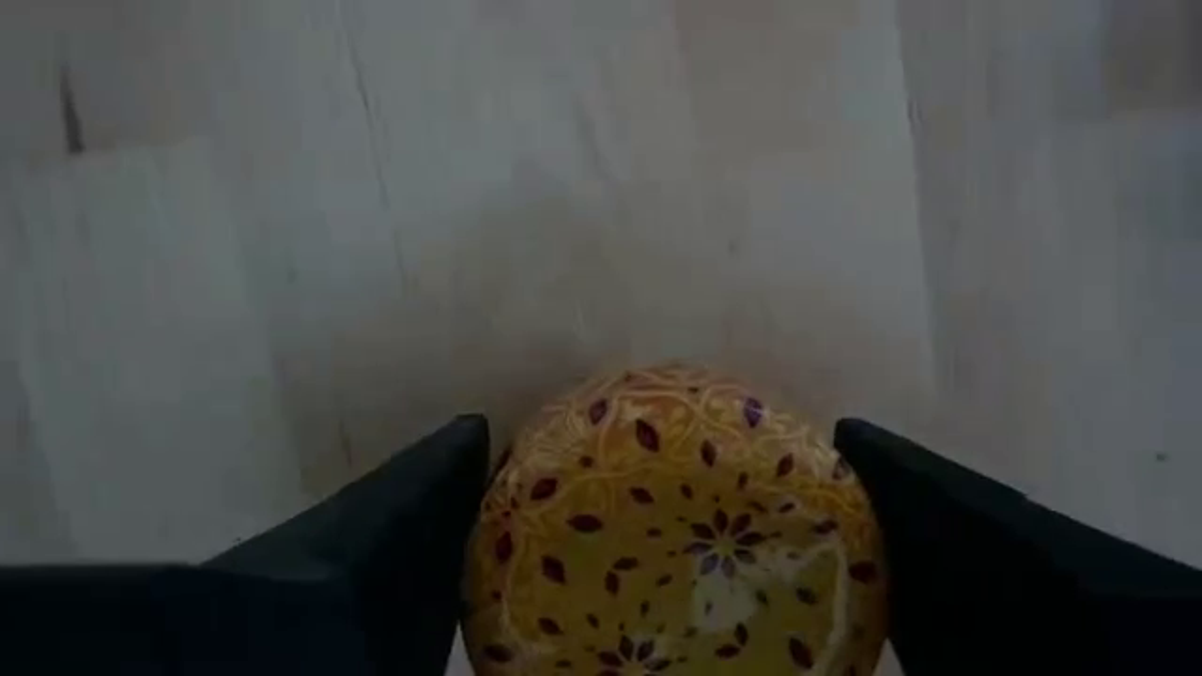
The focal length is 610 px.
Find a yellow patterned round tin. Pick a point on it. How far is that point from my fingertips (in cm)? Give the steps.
Where the fingertips would meet: pixel (664, 446), depth ≈ 10.9 cm
Yellow patterned round tin: pixel (673, 554), depth ≈ 7.7 cm
Ahead = object depth − fingertip depth = 7.7 − 10.9 = -3.2 cm
Right of the fingertips ≈ -0.2 cm
Down from the fingertips ≈ 0.9 cm
Total distance = √(ahead² + right² + down²) = √((-3.2)² + (-0.2)² + 0.9²) = 3.3 cm
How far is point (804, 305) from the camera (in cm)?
11.9
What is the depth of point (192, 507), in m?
0.113
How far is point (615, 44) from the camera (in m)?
0.109
